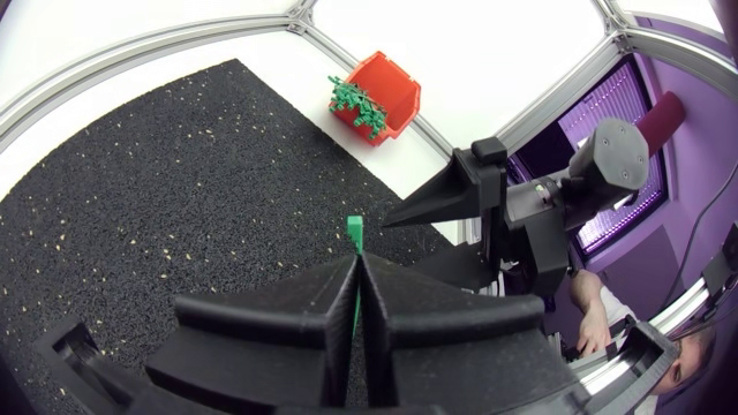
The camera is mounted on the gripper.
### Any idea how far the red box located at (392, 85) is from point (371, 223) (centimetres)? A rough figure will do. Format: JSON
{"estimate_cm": 39}

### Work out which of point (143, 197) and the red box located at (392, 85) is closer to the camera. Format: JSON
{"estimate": "point (143, 197)"}

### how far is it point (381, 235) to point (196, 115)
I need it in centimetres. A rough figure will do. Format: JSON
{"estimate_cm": 31}

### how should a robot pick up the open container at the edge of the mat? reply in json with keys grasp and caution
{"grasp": "pinch one clear side wall of the rim, away from the green pieces", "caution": "keep it level and move slowly so the pieces hanging over the edge don't fall out"}

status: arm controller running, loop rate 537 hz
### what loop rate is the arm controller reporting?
it's reporting a loop rate of 537 hz.

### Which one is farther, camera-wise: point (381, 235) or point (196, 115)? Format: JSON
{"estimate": "point (381, 235)"}

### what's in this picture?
a robot workspace with a dark speckled mat, where black gripper jaws hold a thin green piece while a second gripper and a container of green pieces sit nearby.

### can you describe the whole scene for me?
the view looks down over black gripper jaws onto a dark speckled mat inside a metal frame with white panels. a bin with green plastic-looking pieces hanging over its edge sits at the far side, and another robot arm reaches in from the right. beyond the frame there's a purple-lit room with a window blind and a person partly visible at the lower right.

